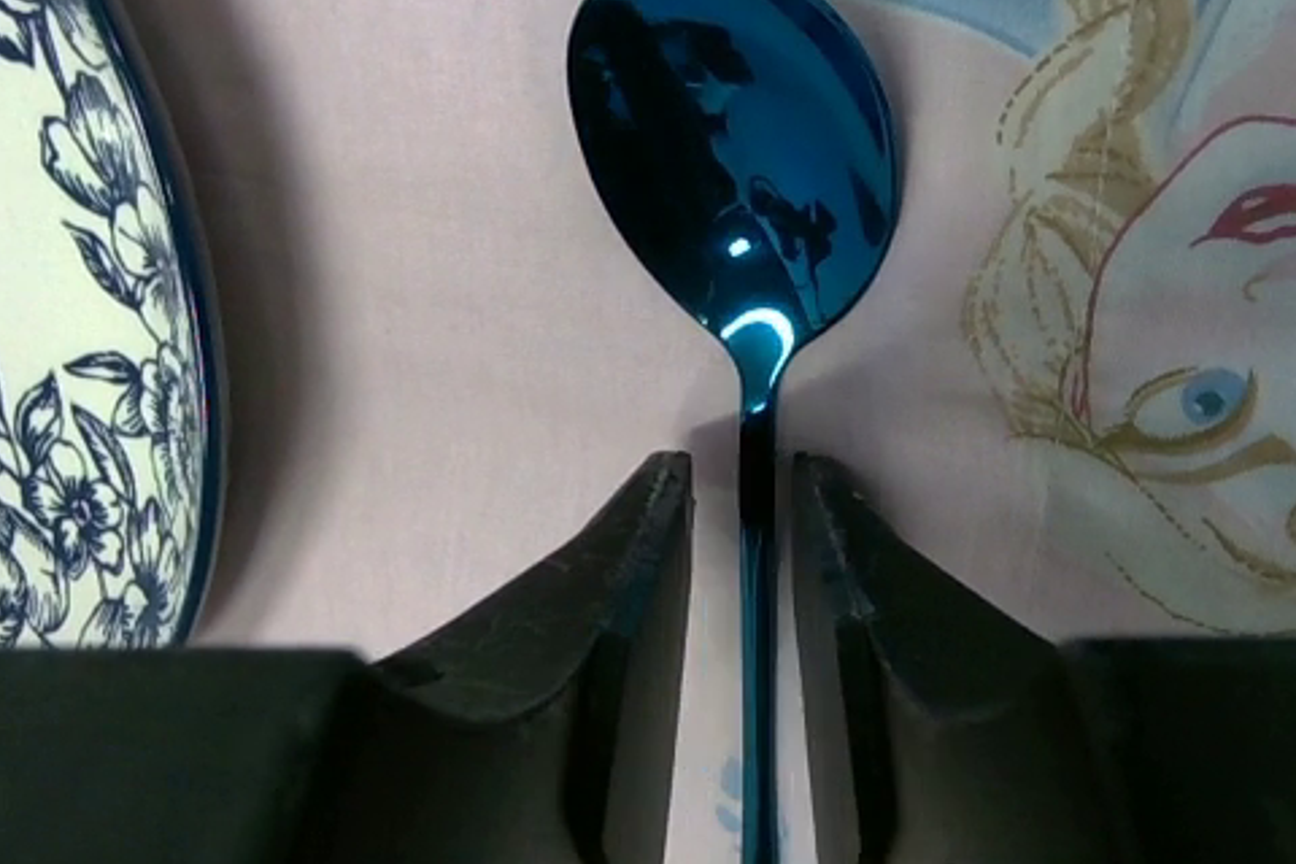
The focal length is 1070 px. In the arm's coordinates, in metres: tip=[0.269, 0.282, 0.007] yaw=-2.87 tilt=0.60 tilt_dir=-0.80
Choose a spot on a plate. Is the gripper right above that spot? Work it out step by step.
Plate: pixel (22, 228)
Spot straight below the gripper: (741, 479)
Gap right in the picture ≈ -0.124 m
Gap up in the picture ≈ 0.029 m
Picture right, in the arm's axes = (cos(yaw), sin(yaw)) = (cos(-2.87), sin(-2.87)) = (-0.963, -0.268)
Picture up, in the arm's axes = (-sin(yaw), cos(yaw)) = (0.268, -0.963)
Move = gap right × picture right + gap up × picture up = -0.124 × (-0.963, -0.268) + 0.029 × (0.268, -0.963) = (0.127, 0.005) m
Target = tip + move = (0.269, 0.282) + (0.127, 0.005) = (0.396, 0.287) m
Distance to move = √(0.127² + 0.005²) = 0.127 m
Lined up (within 0.02 m)? 0.127 ≥ 0.02, so no
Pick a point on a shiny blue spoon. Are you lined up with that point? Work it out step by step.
Shiny blue spoon: pixel (738, 147)
Spot straight below the gripper: (741, 479)
Gap right in the picture ≈ 0.002 m
Gap up in the picture ≈ 0.047 m
Picture right, in the arm's axes = (cos(yaw), sin(yaw)) = (cos(-2.87), sin(-2.87)) = (-0.963, -0.268)
Picture up, in the arm's axes = (-sin(yaw), cos(yaw)) = (0.268, -0.963)
Move = gap right × picture right + gap up × picture up = 0.002 × (-0.963, -0.268) + 0.047 × (0.268, -0.963) = (0.011, -0.046) m
Target = tip + move = (0.269, 0.282) + (0.011, -0.046) = (0.280, 0.236) m
Distance to move = √(0.011² + (-0.046)²) = 0.047 m
Lined up (within 0.02 m)? 0.047 ≥ 0.02, so no
